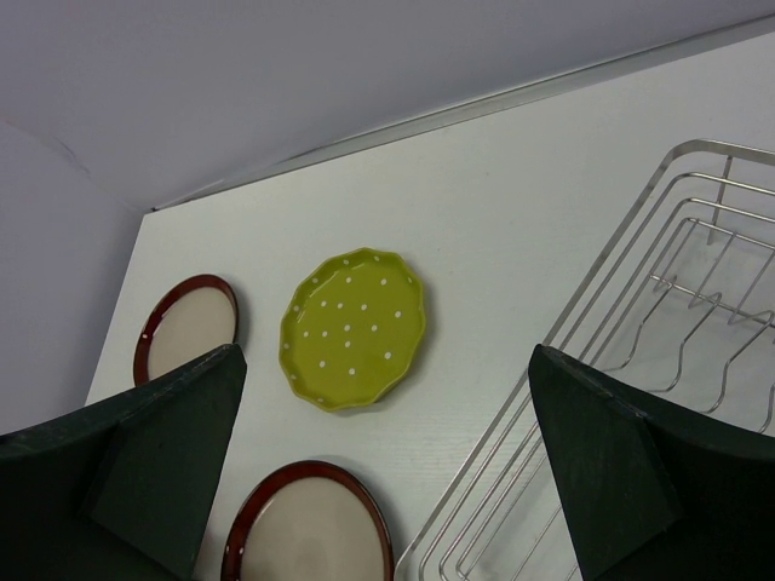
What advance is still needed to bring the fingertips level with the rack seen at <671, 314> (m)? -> Roughly 0.174 m
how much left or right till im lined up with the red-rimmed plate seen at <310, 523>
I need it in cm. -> 7.6 cm to the left
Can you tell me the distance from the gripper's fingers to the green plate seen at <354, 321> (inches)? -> Roughly 16.3 in
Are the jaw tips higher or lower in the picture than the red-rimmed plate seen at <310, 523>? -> Higher
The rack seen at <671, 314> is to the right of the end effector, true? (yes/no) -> Yes
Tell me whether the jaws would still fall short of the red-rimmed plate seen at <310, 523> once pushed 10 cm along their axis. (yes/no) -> No
